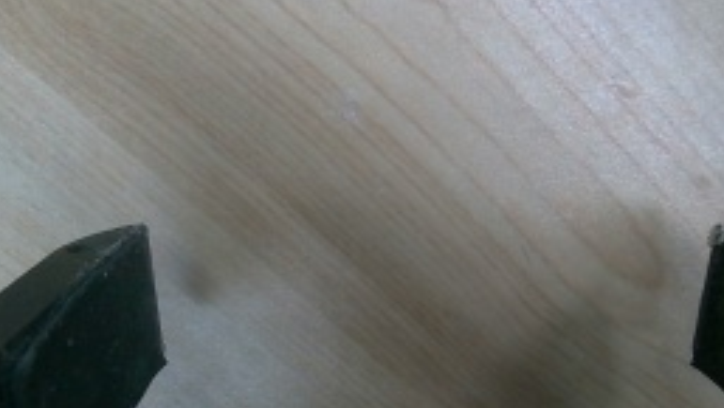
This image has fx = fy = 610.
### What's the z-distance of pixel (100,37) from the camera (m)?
That's 0.104 meters.

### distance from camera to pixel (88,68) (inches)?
Approximately 4.1 inches.

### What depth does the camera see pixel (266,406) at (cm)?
I'd estimate 11.2 centimeters.

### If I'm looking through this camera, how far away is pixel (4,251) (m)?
I'd say 0.111 meters.

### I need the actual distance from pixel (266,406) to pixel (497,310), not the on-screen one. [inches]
Somewhere around 1.8 inches.

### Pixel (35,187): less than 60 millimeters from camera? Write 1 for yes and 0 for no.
0

